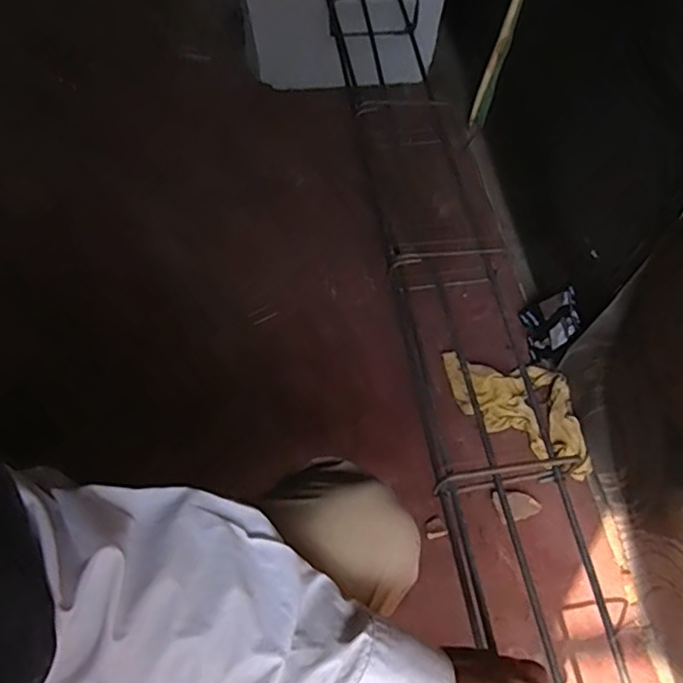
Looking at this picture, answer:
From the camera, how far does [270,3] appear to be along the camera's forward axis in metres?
1.11

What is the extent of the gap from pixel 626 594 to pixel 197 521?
0.67 meters

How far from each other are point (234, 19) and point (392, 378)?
0.85m

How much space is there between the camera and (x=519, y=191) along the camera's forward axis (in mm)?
1058

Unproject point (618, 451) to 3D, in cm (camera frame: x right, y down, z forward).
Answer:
(38.3, 15.2, 82.0)

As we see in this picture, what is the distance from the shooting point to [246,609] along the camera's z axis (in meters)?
0.35

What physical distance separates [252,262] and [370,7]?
1.571ft

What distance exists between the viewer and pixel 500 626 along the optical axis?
2.494 feet

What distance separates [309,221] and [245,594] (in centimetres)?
73.1

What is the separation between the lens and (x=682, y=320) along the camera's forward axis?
66.8 centimetres

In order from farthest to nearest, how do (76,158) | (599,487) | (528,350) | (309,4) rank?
(76,158) → (309,4) → (528,350) → (599,487)

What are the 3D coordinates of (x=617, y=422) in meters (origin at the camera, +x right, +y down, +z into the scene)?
(0.379, 0.111, 0.815)

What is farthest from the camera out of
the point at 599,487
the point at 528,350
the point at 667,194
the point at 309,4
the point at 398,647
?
the point at 309,4

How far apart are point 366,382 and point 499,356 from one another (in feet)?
0.77

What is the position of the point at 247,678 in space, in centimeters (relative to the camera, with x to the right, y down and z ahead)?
(-5.6, 20.0, 35.3)

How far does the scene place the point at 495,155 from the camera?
1.14 m

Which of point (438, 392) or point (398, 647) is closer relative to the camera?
point (398, 647)

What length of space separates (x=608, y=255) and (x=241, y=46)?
0.91 m

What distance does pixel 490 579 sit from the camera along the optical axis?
79.5cm

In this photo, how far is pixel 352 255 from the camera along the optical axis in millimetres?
1007

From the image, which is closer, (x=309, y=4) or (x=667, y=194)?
(x=667, y=194)

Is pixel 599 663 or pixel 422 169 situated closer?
pixel 599 663

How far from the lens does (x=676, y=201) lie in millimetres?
659
